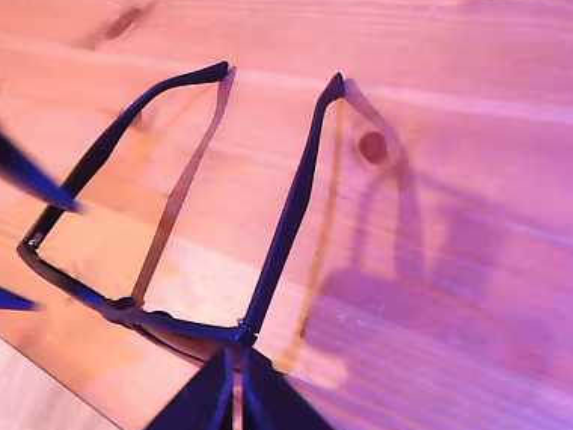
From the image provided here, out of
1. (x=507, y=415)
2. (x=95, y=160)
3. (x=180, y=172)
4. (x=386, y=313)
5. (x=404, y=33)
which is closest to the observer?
(x=507, y=415)

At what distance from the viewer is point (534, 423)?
208 millimetres

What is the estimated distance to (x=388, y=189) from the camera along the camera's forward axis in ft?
0.890

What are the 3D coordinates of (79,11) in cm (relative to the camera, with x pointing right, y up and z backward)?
(-14.5, 14.3, -47.1)

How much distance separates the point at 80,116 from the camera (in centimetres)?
41.0

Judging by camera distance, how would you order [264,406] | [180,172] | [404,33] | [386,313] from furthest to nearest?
[180,172] > [404,33] > [386,313] > [264,406]

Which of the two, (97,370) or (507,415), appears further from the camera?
(97,370)

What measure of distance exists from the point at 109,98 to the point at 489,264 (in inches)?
10.07

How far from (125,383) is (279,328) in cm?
8.0

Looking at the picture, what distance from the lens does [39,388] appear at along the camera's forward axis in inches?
12.69

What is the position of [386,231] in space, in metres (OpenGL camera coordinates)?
(0.038, -0.006, -0.263)

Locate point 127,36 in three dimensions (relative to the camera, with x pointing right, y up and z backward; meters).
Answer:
(-0.100, 0.112, -0.423)

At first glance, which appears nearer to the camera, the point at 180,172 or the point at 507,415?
the point at 507,415

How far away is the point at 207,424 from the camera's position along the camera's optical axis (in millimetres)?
97

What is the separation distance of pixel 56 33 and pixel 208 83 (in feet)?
0.583

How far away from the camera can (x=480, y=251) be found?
0.241 m

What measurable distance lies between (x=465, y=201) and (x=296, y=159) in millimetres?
81

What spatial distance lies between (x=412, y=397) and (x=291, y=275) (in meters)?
0.071

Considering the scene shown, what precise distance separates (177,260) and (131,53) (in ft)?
0.527

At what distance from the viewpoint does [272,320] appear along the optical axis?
27.1 cm

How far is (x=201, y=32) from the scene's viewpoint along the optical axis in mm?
383

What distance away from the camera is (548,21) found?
0.269 metres

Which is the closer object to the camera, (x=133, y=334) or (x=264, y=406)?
(x=264, y=406)
